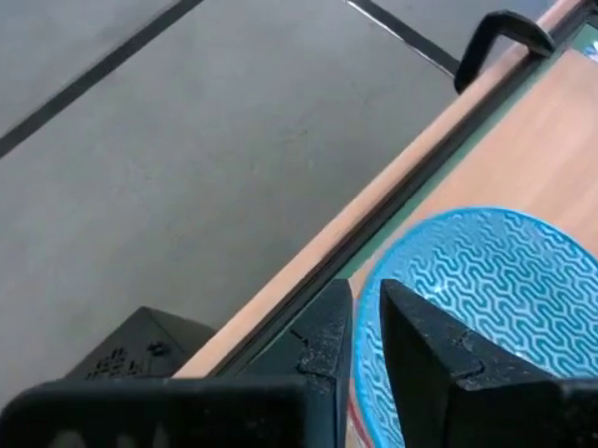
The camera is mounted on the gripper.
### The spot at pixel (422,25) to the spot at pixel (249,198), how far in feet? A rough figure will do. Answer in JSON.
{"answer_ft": 3}

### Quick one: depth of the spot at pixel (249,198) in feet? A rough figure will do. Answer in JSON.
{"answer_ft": 4}

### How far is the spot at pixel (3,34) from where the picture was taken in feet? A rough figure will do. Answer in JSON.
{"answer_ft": 5}

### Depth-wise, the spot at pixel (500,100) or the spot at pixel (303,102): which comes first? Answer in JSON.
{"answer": "spot at pixel (500,100)"}

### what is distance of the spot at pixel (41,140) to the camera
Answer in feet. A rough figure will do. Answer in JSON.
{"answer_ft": 4}

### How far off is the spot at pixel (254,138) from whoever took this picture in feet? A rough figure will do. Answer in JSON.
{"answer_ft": 4}

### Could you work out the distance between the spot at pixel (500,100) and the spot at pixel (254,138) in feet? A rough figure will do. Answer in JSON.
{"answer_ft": 3}

